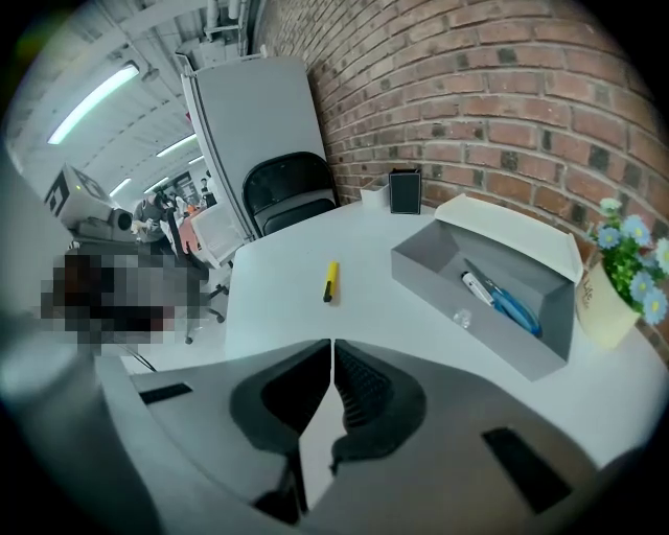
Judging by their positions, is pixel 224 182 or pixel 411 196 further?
pixel 224 182

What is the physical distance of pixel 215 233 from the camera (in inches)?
49.38

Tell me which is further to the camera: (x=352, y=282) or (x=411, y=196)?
(x=411, y=196)

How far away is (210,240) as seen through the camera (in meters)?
1.244

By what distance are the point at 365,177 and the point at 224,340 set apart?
5.033 feet

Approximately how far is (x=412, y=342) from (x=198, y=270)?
160.9 centimetres

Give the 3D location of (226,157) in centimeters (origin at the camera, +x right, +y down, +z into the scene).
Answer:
(-47.1, -46.3, 52.0)

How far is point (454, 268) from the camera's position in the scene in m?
0.222

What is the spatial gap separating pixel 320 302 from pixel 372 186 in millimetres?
484

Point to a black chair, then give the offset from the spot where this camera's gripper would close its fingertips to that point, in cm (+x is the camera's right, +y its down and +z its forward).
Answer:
(286, 192), offset (-21.8, -38.4, 56.7)

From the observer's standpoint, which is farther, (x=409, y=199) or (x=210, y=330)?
(x=210, y=330)

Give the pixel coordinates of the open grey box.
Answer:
(545, 344)

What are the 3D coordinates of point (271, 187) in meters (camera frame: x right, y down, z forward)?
(-0.288, -0.344, 0.636)

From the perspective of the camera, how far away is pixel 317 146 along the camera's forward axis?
0.678 m

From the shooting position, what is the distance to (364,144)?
558 millimetres

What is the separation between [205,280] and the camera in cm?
117.2

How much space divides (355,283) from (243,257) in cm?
35.0

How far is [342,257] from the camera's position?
32.1 cm

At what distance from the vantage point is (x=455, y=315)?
15.0 cm

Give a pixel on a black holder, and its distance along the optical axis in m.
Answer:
(406, 192), 0.390 m
